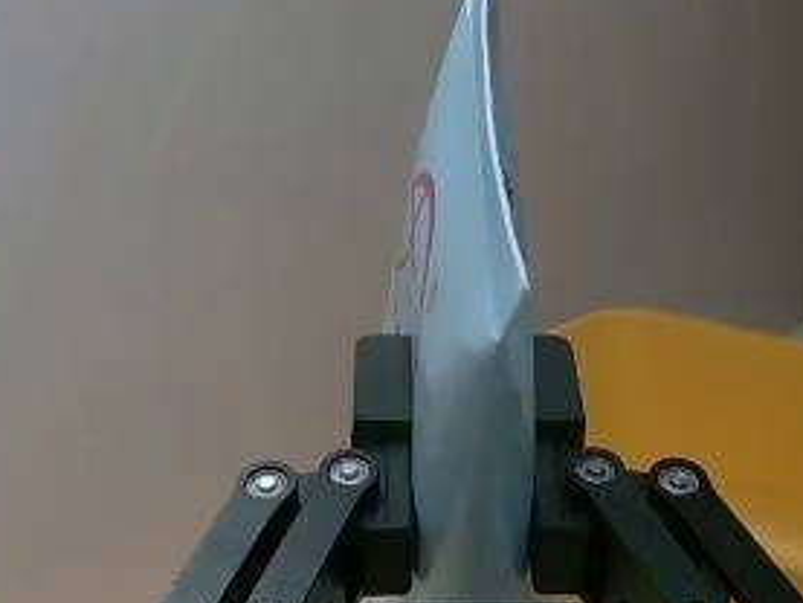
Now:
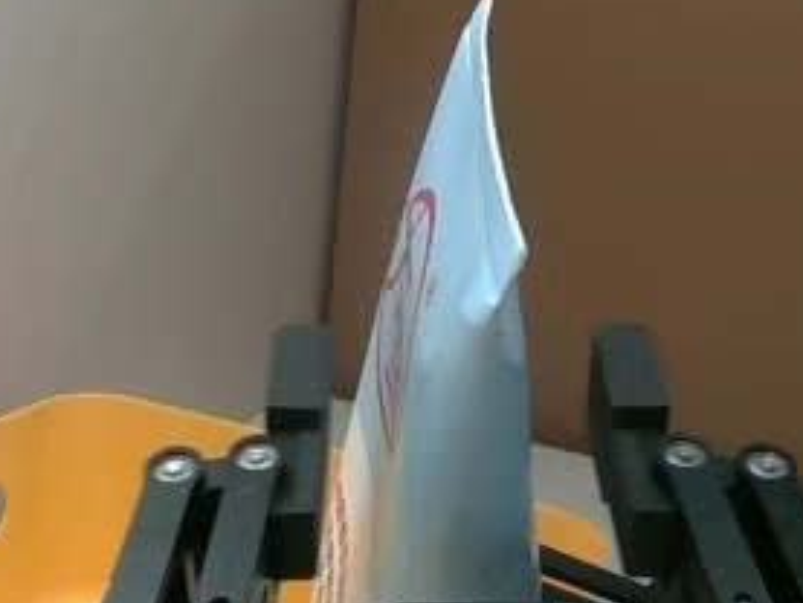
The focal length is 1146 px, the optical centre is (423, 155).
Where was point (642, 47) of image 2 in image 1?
out of view
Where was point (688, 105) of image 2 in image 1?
out of view
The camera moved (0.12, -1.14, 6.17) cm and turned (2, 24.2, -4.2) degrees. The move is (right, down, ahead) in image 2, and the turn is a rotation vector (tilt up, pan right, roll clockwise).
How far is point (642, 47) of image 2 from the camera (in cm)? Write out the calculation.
Match in image 1: out of view, so can't triangulate
Depth ≈ 85.3 cm
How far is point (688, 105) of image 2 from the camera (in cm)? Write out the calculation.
Match in image 1: out of view, so can't triangulate
Depth ≈ 84.4 cm
